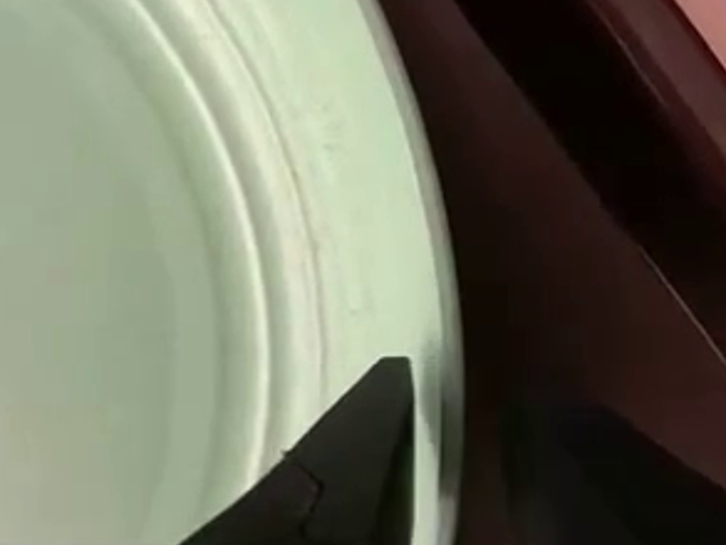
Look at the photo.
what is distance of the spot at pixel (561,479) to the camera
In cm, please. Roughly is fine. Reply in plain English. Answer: The spot at pixel (561,479) appears at a camera distance of 9 cm.
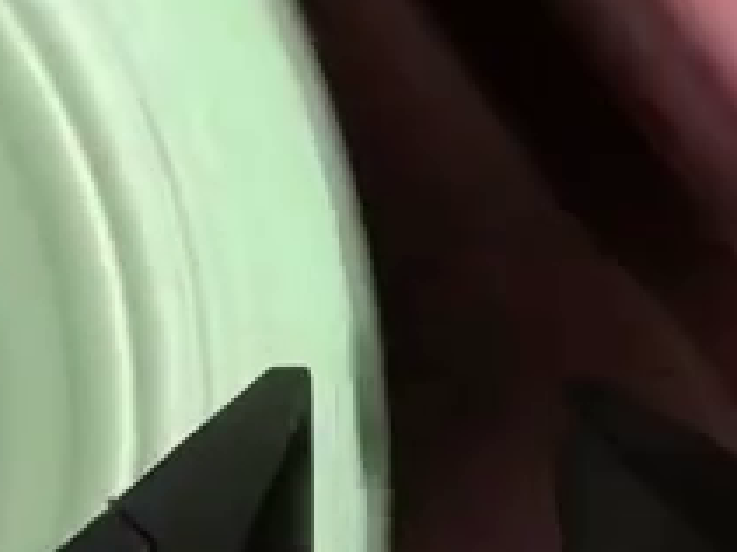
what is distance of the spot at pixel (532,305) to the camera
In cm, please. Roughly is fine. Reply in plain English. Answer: The spot at pixel (532,305) appears at a camera distance of 15 cm.
